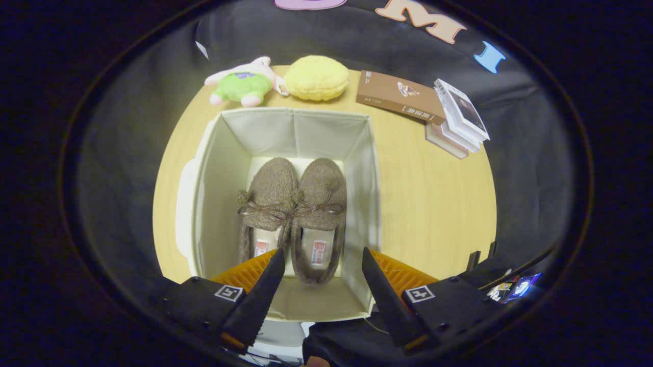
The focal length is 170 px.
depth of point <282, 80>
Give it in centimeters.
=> Depth: 32.7 cm.
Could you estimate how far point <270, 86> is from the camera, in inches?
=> Looks like 12.5 in.
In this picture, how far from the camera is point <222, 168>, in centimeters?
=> 19.5 cm.
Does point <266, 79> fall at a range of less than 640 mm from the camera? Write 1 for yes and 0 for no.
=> 1
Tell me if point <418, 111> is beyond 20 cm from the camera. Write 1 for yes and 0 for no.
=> 1
